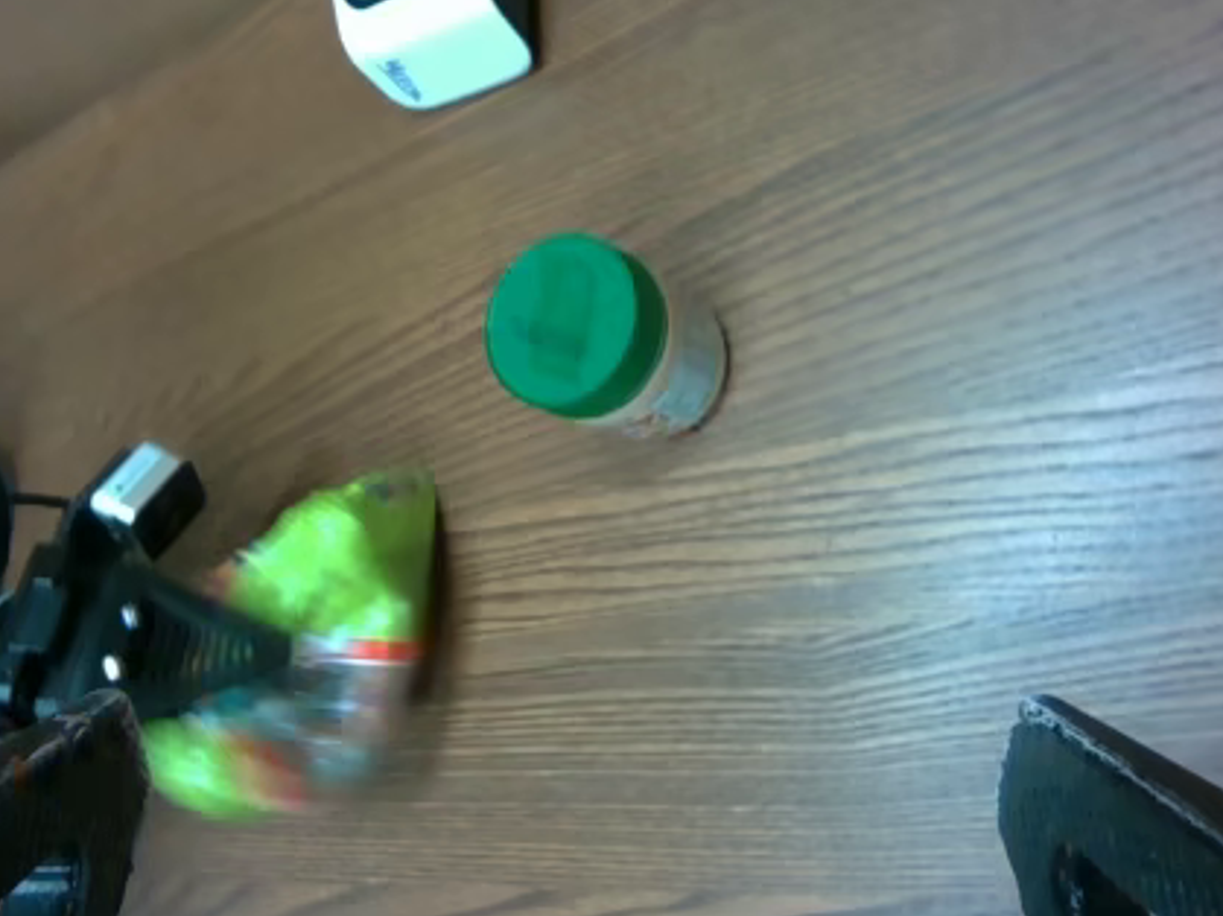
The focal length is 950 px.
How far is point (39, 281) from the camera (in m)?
0.712
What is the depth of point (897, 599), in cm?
34.3
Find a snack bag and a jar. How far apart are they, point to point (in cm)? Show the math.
Snack bag: at (272, 742), depth ≈ 39.5 cm
Jar: at (605, 342), depth ≈ 33.2 cm
Offset in the image plane ≈ 21.3 cm
Depth offset = 39.5 - 33.2 = 6.3 cm
Straight-line distance = √(offset in the image plane² + depth offset²) = √(21.3² + 6.3²) = 22.2 cm
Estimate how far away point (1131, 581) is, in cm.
30.6
